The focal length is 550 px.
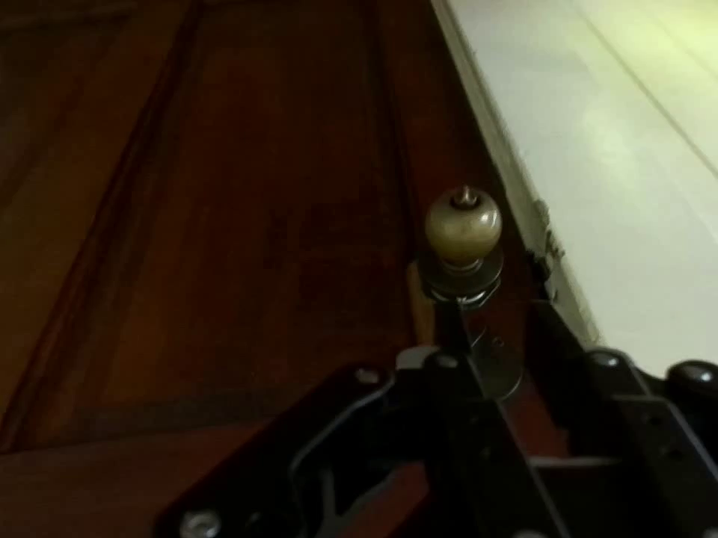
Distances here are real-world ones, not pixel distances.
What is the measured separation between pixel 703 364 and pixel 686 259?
26.9cm

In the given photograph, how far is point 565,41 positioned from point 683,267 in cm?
34.5

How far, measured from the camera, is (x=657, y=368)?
28.8 centimetres

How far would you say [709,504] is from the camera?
0.072m

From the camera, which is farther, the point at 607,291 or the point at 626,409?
the point at 607,291

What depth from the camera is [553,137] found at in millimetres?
451

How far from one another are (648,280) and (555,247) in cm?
6.1

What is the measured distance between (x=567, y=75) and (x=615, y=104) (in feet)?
0.211

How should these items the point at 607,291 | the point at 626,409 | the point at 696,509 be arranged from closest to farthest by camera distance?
1. the point at 696,509
2. the point at 626,409
3. the point at 607,291

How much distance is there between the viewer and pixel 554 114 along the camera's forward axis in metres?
0.478

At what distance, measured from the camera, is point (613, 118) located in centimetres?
46.9

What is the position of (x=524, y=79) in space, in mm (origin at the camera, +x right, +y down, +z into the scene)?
(161, -185, 525)

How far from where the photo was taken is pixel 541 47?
57.4 cm

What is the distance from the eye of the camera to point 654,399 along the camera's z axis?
0.335ft

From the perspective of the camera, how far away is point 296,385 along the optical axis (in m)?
0.425

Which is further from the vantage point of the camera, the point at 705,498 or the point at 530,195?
the point at 530,195

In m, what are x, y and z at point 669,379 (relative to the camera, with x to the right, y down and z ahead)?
(0.069, 0.025, 0.117)
